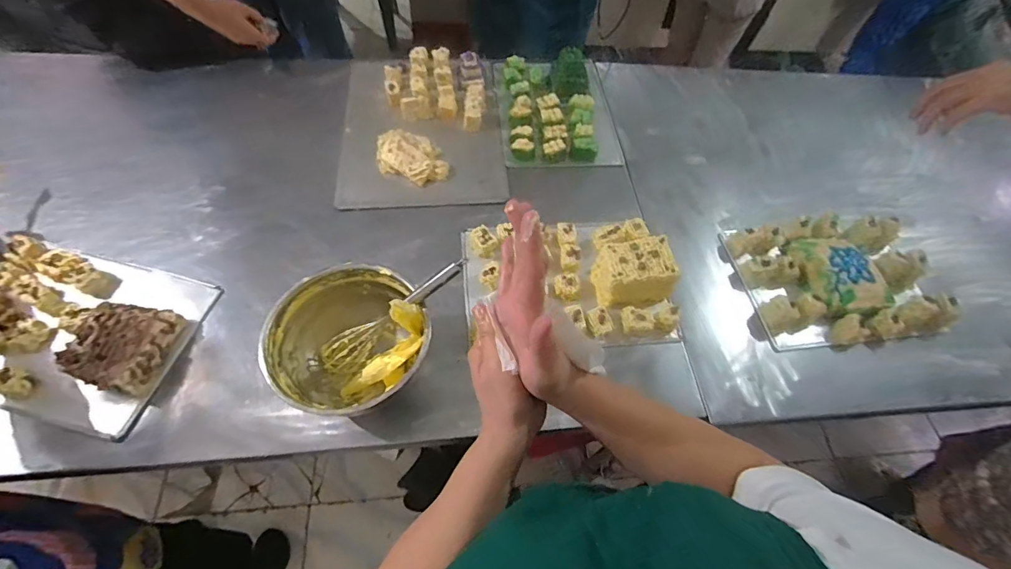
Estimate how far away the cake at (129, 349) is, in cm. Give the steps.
Endpoints: (71, 318), (165, 365)
Real span ≈ 15.2 cm
Span in pixels = √((165 − 71)² + (365 − 318)²) = 105 px
Focal length ≈ 450 px
Distance from the camera = focal length × real span / span in pixels = 450 × 15.2 / 105 = 65.1 cm
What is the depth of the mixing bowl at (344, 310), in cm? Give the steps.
Endpoints: (258, 341), (430, 340)
Real span ≈ 24.4 cm
Span in pixels = √((430 − 258)² + (341 − 340)²) = 172 px
Distance from the camera = focal length × real span / span in pixels = 450 × 24.4 / 172 = 63.8 cm
